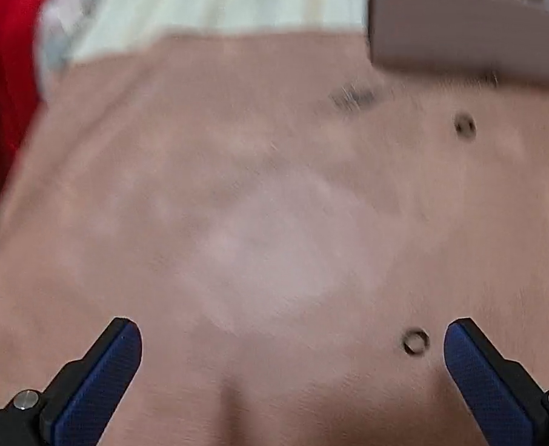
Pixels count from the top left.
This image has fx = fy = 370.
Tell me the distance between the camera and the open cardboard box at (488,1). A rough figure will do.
16 cm from the camera.
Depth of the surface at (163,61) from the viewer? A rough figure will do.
That's 26 cm.
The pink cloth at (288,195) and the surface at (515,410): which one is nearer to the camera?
It's the surface at (515,410).
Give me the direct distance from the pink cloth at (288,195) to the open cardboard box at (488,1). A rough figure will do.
Straight line: 17 cm.
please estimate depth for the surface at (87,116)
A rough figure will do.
Roughly 26 cm from the viewpoint.
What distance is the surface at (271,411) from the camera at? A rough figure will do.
17 cm or so.
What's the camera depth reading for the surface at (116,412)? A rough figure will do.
Somewhere near 18 cm.
